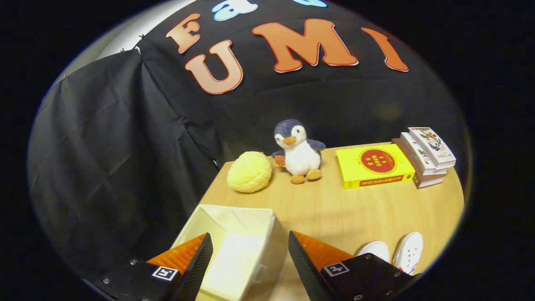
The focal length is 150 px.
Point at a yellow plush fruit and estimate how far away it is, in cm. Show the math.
Pixel: (249, 172)
Opposite edges: (229, 170), (271, 173)
Span in the image = √((271 − 229)² + (173 − 170)²) = 42 px
Real span ≈ 15.3 cm
Distance = focal length × real span ÷ span in the image = 150 × 15.3 ÷ 42 = 54.6 cm
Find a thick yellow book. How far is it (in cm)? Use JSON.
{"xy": [376, 164], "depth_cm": 36.5}
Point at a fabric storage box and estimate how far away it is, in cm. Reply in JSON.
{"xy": [249, 241], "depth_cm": 39.5}
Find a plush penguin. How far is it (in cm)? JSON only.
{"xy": [301, 150], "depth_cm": 47.5}
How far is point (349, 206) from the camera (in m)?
0.352
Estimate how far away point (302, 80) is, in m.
0.500
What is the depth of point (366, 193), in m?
0.347
